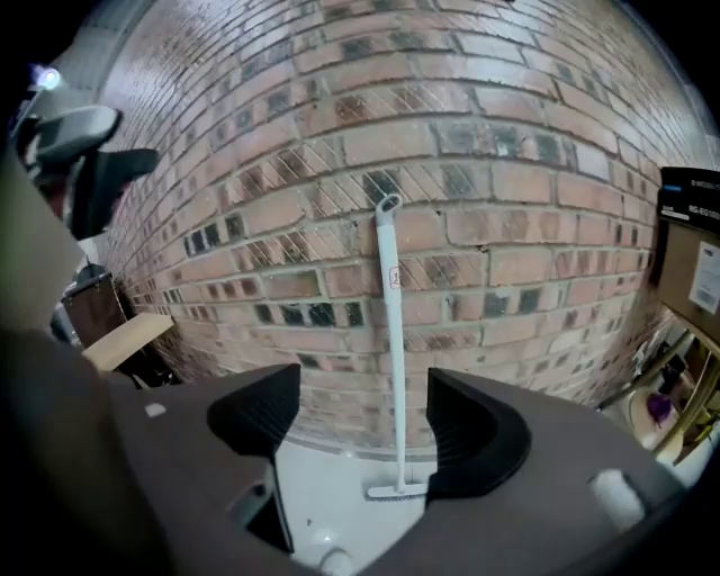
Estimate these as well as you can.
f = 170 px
<question>I want to know how far the point at (359, 258) is from the point at (444, 186). Use cm. No need to be exact. Say it as you would aloud.</question>
<answer>fifteen centimetres</answer>
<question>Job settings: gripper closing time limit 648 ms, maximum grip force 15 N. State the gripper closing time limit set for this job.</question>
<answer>The gripper closing time limit is 648 ms.</answer>
<question>How far does the broom located at (393, 339) lie from the point of view of this shot in cm? No need to be exact. Say it as you would aloud.</question>
<answer>twenty-two centimetres</answer>
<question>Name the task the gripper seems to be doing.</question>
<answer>Reaching to grasp a white broom</answer>
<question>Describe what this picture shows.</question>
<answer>A two-fingered gripper with black fingertips is open in front of a white, long-handled broom-like tool leaning against a brick wall, with cardboard boxes off to the right.</answer>
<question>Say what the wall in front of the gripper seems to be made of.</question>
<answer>Brick</answer>
